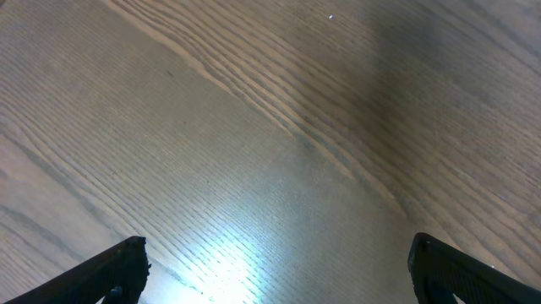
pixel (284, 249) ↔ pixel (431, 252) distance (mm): 209
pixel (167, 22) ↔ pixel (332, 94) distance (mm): 196
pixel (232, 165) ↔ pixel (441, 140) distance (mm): 214
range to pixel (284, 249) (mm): 278
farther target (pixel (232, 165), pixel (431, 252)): pixel (232, 165)
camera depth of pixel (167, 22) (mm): 300
